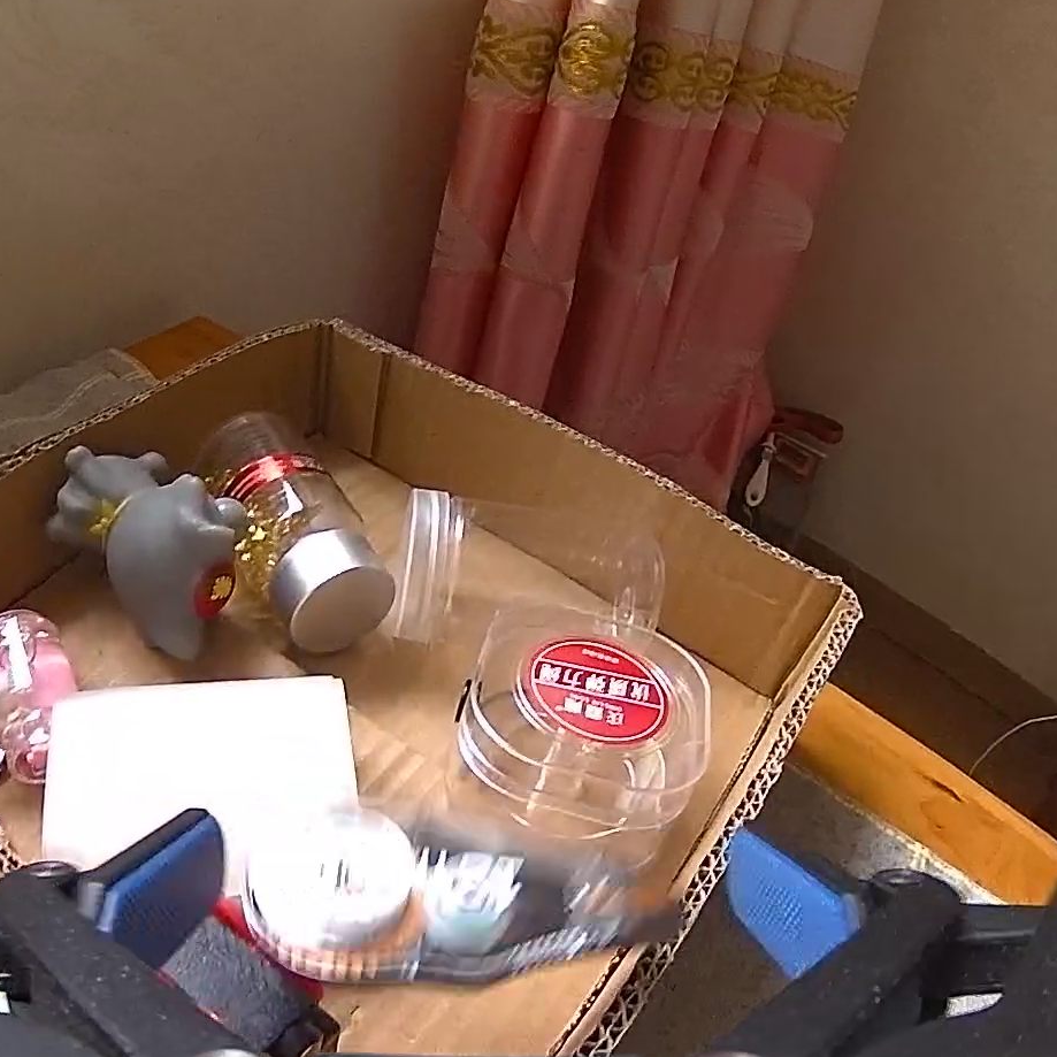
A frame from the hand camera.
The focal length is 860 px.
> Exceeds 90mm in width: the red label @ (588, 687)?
No.
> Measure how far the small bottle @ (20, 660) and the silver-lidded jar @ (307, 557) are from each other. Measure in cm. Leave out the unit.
9.8
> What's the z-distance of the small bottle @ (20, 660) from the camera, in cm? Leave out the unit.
23.7
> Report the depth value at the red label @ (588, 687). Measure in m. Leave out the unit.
0.252
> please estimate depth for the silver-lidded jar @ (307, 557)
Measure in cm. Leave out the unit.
27.2
